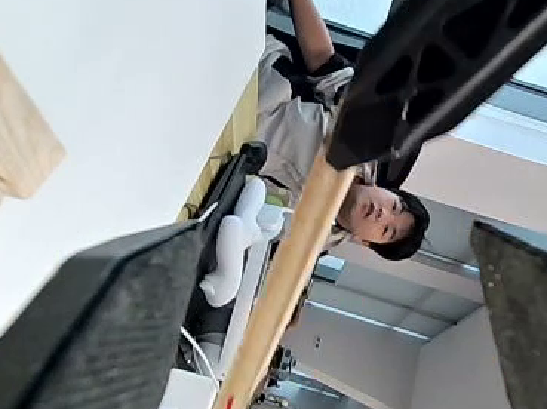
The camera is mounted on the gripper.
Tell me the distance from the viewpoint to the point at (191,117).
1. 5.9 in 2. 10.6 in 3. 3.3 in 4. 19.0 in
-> 4.
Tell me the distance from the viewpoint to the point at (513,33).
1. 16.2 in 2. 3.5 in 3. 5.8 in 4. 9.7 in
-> 2.
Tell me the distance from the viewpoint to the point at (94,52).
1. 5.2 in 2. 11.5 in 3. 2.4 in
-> 2.
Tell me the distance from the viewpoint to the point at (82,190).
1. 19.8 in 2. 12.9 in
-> 2.
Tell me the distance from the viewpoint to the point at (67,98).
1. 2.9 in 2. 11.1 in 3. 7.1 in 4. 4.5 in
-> 2.
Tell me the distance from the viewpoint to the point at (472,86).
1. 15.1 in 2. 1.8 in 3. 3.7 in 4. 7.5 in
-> 3.
